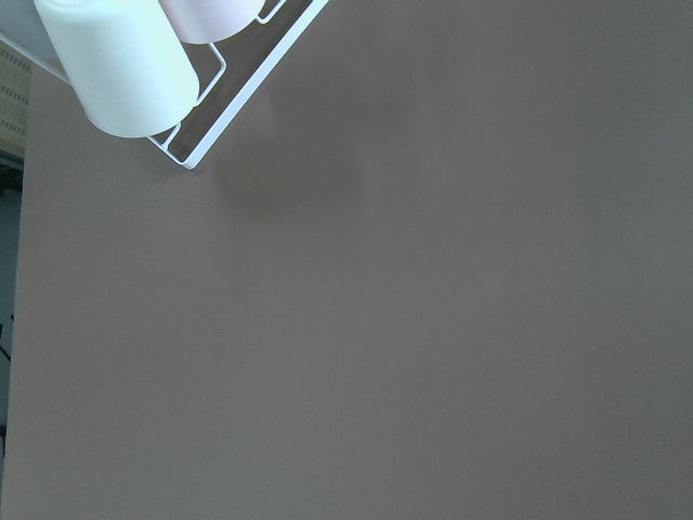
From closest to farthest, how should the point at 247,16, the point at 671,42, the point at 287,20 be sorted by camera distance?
the point at 247,16 → the point at 671,42 → the point at 287,20

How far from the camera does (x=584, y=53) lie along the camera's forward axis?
365 mm

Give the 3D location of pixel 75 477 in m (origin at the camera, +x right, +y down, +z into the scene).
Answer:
(-0.221, 0.174, 0.408)

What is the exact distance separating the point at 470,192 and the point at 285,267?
0.151 m

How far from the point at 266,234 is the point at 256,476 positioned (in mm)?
184

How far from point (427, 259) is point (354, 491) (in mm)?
175

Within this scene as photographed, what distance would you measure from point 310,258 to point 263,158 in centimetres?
9.2

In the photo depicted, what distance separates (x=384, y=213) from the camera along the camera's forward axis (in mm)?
382

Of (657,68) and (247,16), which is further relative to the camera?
(657,68)

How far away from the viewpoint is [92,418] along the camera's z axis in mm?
412

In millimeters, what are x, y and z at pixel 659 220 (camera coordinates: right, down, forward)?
(212, -29, 341)

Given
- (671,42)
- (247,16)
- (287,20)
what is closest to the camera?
(247,16)

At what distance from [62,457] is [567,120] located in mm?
476

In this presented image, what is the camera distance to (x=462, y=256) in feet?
1.199

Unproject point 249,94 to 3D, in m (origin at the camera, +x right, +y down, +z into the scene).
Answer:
(-0.081, -0.139, 0.417)

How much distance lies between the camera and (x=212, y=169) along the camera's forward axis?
41.7cm

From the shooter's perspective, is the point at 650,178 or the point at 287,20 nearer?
the point at 650,178

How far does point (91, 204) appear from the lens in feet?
1.434

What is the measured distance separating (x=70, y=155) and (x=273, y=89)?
0.194 meters

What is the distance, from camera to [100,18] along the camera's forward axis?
0.267 meters

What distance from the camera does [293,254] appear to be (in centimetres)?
39.3

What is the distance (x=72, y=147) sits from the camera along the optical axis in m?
0.448
